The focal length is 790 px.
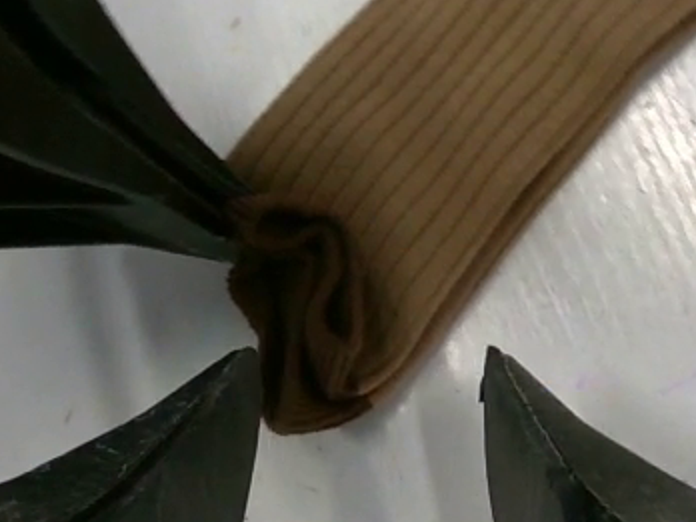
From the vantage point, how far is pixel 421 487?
0.629 ft

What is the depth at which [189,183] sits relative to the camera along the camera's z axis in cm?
17.9

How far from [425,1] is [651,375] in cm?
11.1

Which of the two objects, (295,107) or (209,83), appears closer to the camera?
(295,107)

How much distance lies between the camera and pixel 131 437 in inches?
4.03

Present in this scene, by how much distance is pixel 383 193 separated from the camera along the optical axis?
7.74 inches

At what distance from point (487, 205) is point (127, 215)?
0.277ft

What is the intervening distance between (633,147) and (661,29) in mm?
29

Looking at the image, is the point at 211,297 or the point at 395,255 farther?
the point at 211,297

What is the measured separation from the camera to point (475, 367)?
0.191m

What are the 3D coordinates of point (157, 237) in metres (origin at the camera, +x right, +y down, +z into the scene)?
(-0.046, -0.006, 0.195)

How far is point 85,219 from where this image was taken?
188mm

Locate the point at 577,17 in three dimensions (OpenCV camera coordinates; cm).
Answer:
(5.6, -6.0, 19.1)

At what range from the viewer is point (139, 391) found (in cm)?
22.9

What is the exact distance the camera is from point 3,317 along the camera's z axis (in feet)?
0.832

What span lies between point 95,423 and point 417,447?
99 mm

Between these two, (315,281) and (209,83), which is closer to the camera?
(315,281)

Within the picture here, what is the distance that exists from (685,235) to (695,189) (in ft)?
0.036

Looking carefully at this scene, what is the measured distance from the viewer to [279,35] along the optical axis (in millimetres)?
229

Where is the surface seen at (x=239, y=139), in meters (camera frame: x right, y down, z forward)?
(-0.031, -0.035, 0.228)

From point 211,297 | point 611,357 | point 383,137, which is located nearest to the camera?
point 611,357

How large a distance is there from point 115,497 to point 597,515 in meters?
0.049

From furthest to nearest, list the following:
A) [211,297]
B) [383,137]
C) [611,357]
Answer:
1. [211,297]
2. [383,137]
3. [611,357]
